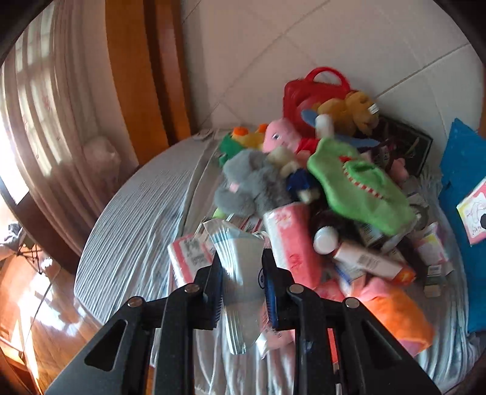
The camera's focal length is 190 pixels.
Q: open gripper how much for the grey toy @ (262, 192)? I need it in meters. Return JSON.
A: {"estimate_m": 0.115}
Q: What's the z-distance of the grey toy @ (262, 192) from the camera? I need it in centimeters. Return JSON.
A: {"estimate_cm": 26.7}
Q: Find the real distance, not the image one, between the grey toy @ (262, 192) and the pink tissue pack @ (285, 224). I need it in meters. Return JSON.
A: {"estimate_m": 0.064}
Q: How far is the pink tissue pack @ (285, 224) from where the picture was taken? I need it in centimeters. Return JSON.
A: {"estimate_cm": 22.6}
